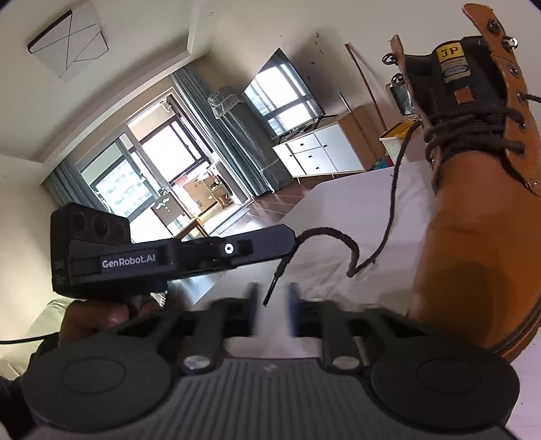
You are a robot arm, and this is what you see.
1. Along the viewing direction, how far away is point (159, 119)?
13.2 ft.
2. how much behind point (415, 136) is point (332, 42)
Just about 0.8 ft.
3. Going by depth from the camera, is point (267, 347) the nearer one relative to point (211, 96)? Reply YES or NO.
YES
4. Tell me whether point (170, 118) is closer to the camera than point (360, 225). Reply YES or NO.
NO
